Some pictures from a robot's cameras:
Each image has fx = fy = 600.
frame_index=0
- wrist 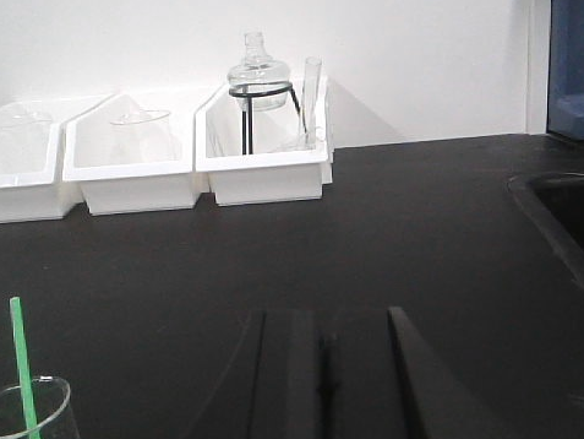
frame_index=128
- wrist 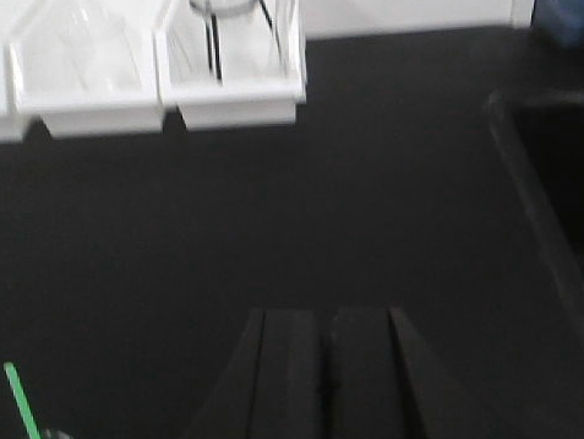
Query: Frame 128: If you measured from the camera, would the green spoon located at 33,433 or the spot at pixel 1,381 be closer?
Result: the green spoon located at 33,433
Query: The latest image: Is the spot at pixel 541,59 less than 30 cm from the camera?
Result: no
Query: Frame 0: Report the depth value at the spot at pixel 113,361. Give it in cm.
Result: 47 cm
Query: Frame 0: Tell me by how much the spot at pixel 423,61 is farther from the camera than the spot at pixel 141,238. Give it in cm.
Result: 18 cm
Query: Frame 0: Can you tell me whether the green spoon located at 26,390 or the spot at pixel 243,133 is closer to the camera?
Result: the green spoon located at 26,390
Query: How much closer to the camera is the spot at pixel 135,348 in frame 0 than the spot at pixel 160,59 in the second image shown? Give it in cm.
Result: 17 cm
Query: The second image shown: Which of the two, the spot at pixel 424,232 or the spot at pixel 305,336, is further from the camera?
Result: the spot at pixel 424,232
